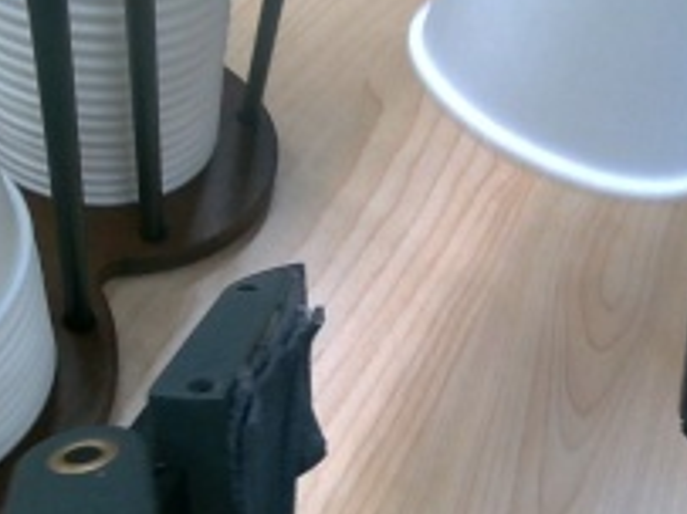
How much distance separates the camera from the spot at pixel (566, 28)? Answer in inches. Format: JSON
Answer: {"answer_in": 4.7}
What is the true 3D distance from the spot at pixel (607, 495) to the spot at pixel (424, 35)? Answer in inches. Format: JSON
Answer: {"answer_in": 6.1}
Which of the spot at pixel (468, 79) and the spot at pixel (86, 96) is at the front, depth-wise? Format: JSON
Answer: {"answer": "spot at pixel (468, 79)"}
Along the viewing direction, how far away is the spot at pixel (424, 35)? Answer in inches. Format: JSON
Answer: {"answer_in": 5.8}
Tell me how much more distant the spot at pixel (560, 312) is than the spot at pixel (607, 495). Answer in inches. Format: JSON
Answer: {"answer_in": 1.7}
